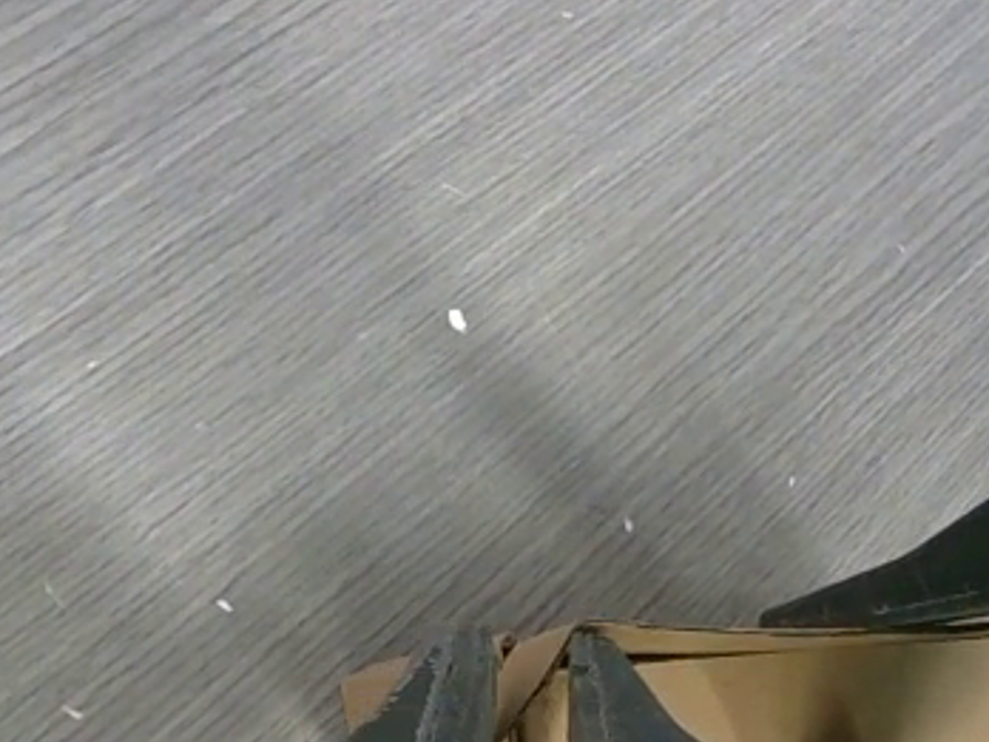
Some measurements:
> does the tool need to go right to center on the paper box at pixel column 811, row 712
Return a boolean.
True
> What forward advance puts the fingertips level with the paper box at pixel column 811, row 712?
0.8 cm
